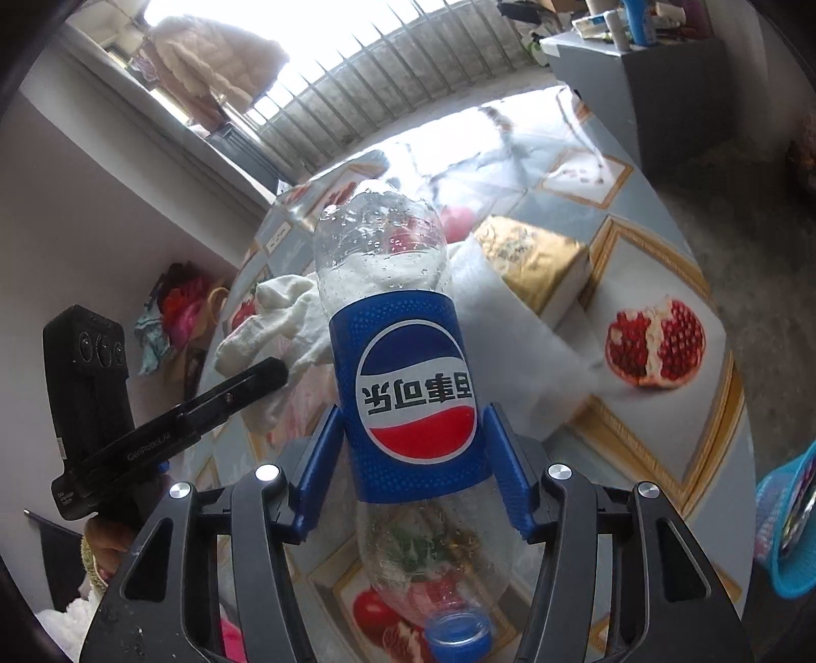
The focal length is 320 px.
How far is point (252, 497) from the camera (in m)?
0.06
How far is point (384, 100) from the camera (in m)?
1.67
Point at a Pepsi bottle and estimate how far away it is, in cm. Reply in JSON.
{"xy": [437, 539], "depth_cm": 15.2}
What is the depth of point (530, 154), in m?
0.25
